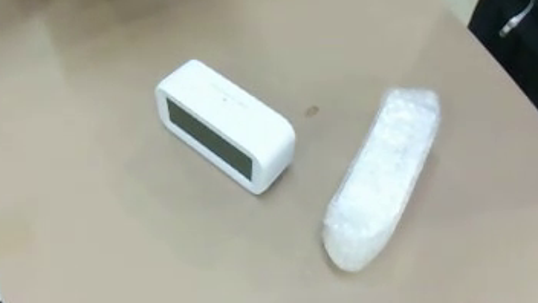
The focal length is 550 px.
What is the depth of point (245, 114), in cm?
48.6
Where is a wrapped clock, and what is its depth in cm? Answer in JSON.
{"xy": [382, 178], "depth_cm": 44.2}
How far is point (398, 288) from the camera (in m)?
0.477
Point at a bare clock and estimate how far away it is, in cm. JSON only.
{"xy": [223, 124], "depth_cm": 48.0}
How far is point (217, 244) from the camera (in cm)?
50.1
